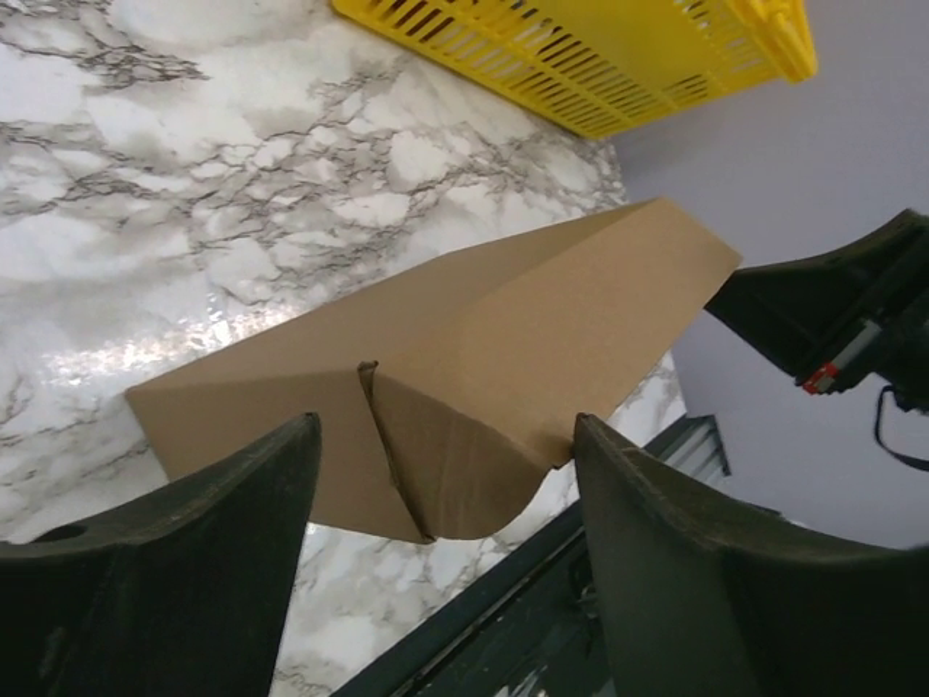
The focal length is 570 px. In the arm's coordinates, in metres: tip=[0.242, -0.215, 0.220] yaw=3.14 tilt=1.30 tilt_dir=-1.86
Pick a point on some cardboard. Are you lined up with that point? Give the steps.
Cardboard: pixel (446, 376)
Going straight down, the gripper lands at: (390, 436)
Offset right in the picture ≈ 0.009 m
Offset up in the picture ≈ 0.016 m
Picture right, in the arm's axes = (cos(yaw), sin(yaw)) = (cos(3.14), sin(3.14)) = (-1.000, 0.002)
Picture up, in the arm's axes = (-sin(yaw), cos(yaw)) = (-0.002, -1.000)
Move = offset right × picture right + offset up × picture up = 0.009 × (-1.000, 0.002) + 0.016 × (-0.002, -1.000) = (-0.009, -0.016) m
New position = tip + move = (0.242, -0.215) + (-0.009, -0.016) = (0.233, -0.231) m
Distance to move = √((-0.009)² + (-0.016)²) = 0.018 m
Lined up (within 0.02 m)? 0.018 < 0.02, so yes
